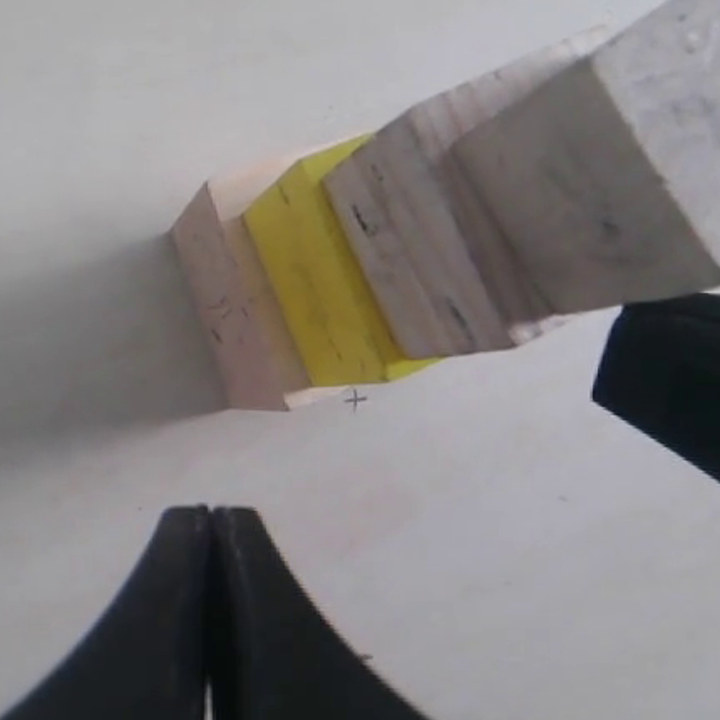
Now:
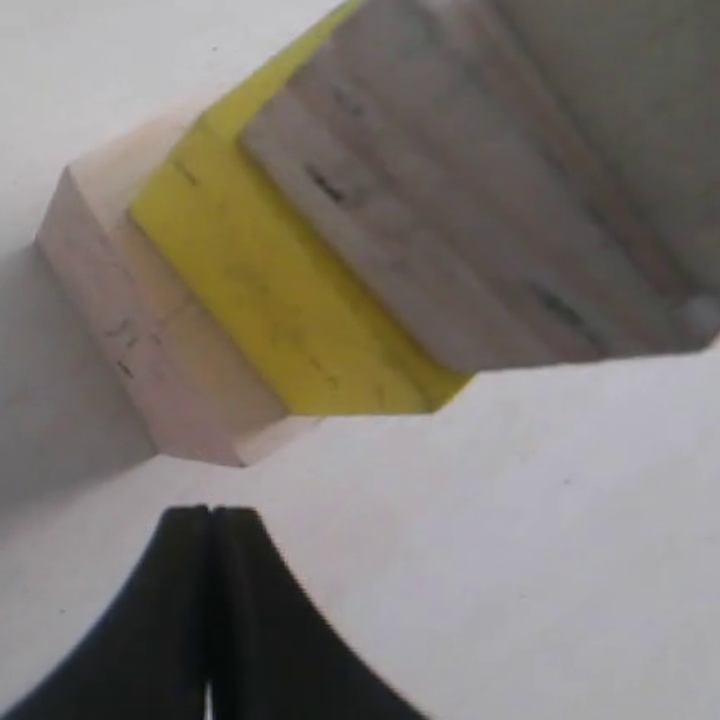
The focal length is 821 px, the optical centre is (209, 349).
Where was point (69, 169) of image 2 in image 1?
[207, 183]
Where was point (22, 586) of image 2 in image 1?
[110, 482]
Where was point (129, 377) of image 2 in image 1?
[219, 343]
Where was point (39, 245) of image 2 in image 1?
[172, 235]
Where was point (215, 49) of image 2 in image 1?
[334, 108]
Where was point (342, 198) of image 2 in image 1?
[369, 228]
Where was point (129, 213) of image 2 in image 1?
[243, 217]
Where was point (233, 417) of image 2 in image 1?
[287, 374]
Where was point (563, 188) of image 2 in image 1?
[468, 237]
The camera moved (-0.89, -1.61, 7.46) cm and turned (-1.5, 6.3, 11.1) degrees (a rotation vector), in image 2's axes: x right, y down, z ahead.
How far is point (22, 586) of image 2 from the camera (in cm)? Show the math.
In image 1: (110, 482)
Lens distortion: small
With the camera's turn undone = (110, 482) rotated by (1.5, -6.3, -11.1) degrees = (44, 488)
Shift in y = 488 − 586 = -98 px
Pixels from centre = 488 − 349 = 139 px
Depth = (focal length × move down − pixels from centre × move ahead) / shift = (821 × (-1.61) − 139 × 7.46) / (-98) = (-1321.81 − 1036.94) / (-98) = -2358.75 / (-98) = 24.1 cm
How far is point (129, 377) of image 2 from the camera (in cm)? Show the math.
In image 1: (219, 343)
Lens distortion: small
With the camera's turn undone = (219, 343) rotated by (1.5, -6.3, -11.1) degrees = (126, 328)
Shift in y = 328 − 377 = -49 px
Pixels from centre = 328 − 349 = -21 px
Depth = (focal length × move down − pixels from centre × move ahead) / shift = (821 × (-1.61) − (-21) × 7.46) / (-49) = (-1321.81 − (-156.66)) / (-49) = -1165.15 / (-49) = 23.8 cm
